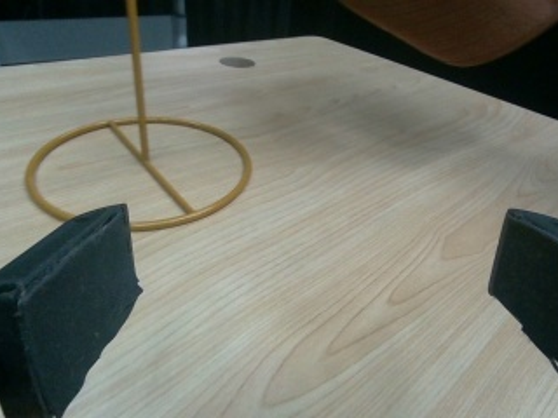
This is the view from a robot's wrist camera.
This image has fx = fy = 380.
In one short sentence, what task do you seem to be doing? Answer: I seem to be working near a stand and a curved brown object, but the exact task isn't clear.
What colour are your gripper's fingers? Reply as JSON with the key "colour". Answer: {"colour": "black"}
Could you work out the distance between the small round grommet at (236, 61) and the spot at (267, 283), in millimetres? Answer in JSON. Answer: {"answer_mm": 413}
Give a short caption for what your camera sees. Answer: Wire stand on a wood-grain table
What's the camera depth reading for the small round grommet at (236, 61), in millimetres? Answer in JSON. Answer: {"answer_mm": 535}
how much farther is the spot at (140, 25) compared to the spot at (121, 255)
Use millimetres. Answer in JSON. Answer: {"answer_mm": 1574}
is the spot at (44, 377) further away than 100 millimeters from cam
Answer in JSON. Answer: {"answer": false}
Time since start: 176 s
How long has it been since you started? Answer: 176 s
